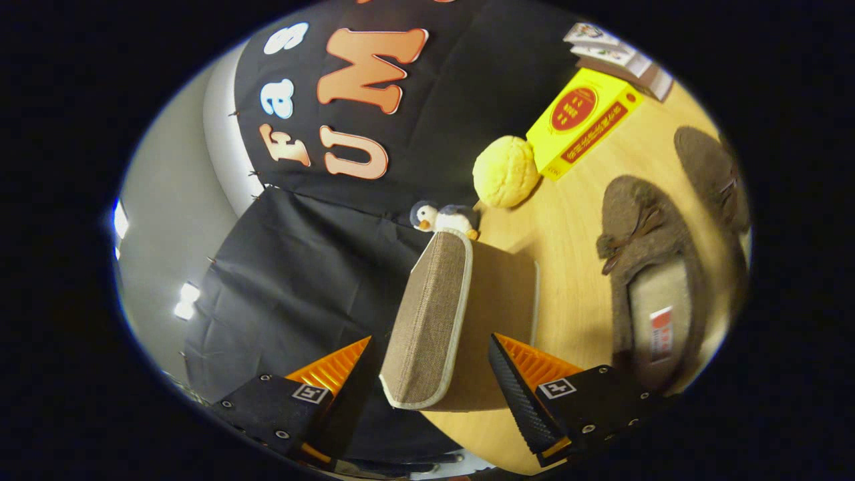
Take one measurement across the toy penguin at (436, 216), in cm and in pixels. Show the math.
Real size ≈ 19.7 cm
Opposite edges: (410, 212), (477, 224)
Size in pixels = sqrt((477 - 410)^2 + (224 - 212)^2) = 68 px
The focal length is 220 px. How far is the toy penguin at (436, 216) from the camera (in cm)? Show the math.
Depth = focal length * real size / size in pixels = 220 * 19.7 / 68 = 63.7 cm
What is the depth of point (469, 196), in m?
0.857
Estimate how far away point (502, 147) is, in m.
0.355
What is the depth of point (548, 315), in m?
0.235
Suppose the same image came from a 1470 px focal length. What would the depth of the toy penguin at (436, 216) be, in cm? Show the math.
Depth = focal length * real size / size in pixels = 1470 * 19.7 / 68 = 425.9 cm
